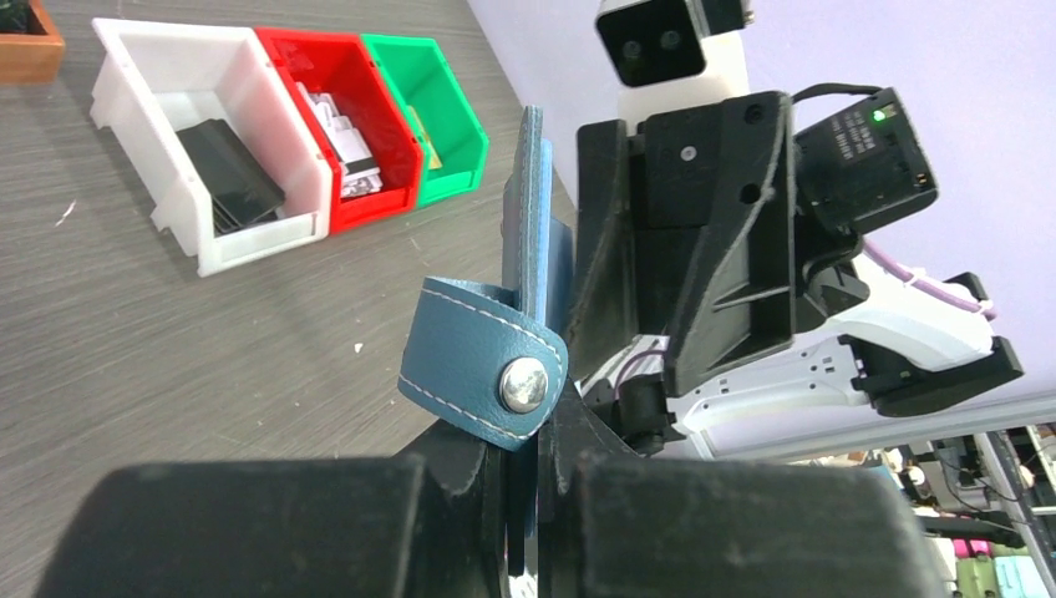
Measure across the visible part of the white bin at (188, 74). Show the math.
Actual size ~ 13.2 cm
Edge pixels: (135, 169), (283, 86)
Size in pixels = sqrt((283 - 135)**2 + (169 - 86)**2) = 170 px
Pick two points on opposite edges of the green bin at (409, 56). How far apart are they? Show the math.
Actual size ~ 18.3 cm
Edge pixels: (408, 38), (458, 193)
Size in pixels = sqrt((458 - 408)**2 + (193 - 38)**2) = 163 px
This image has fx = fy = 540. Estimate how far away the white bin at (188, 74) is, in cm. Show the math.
Distance = focal length * actual size / size in pixels = 540 * 13.2 / 170 = 41.9 cm
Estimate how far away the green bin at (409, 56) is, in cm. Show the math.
Distance = focal length * actual size / size in pixels = 540 * 18.3 / 163 = 60.6 cm
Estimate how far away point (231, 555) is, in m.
0.030
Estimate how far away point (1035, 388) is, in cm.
70.1
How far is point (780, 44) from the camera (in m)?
0.716
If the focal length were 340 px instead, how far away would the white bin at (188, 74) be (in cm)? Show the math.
Distance = focal length * actual size / size in pixels = 340 * 13.2 / 170 = 26.4 cm
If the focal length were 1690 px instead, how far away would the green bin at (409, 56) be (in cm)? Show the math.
Distance = focal length * actual size / size in pixels = 1690 * 18.3 / 163 = 189.7 cm
